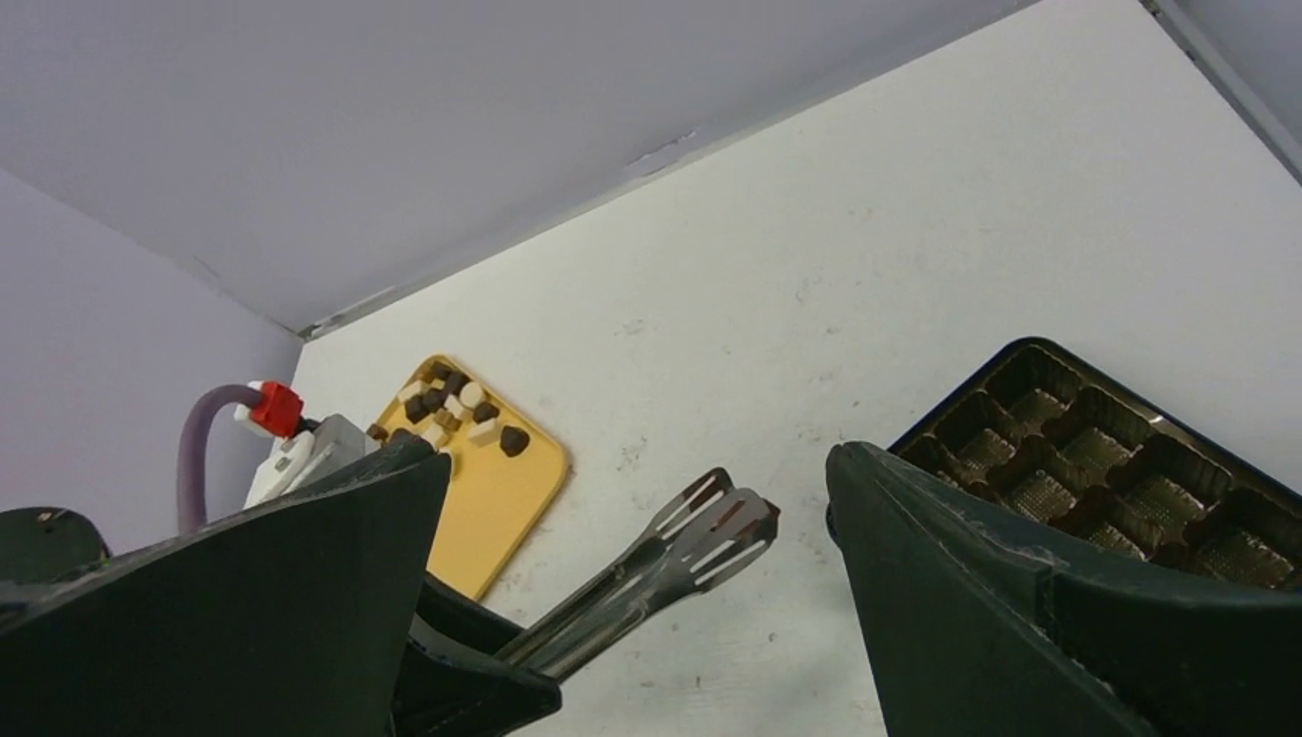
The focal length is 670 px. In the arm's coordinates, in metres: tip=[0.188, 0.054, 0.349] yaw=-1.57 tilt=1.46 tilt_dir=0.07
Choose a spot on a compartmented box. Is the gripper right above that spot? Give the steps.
Compartmented box: at (1041, 436)
Spot straight below the gripper: (925, 666)
Gap right in the picture ≈ 0.100 m
Gap up in the picture ≈ 0.118 m
Picture right, in the arm's axes = (cos(yaw), sin(yaw)) = (cos(-1.57), sin(-1.57)) = (0.001, -1.000)
Picture up, in the arm's axes = (-sin(yaw), cos(yaw)) = (1.000, 0.001)
Move = gap right * picture right + gap up * picture up = 0.100 * (0.001, -1.000) + 0.118 * (1.000, 0.001) = (0.118, -0.100) m
Target = tip + move = (0.188, 0.054) + (0.118, -0.100) = (0.306, -0.046) m
Distance to move = sqrt(0.118^2 + (-0.100)^2) = 0.155 m
Lined up (within 0.02 m)? 0.155 >= 0.02, so no
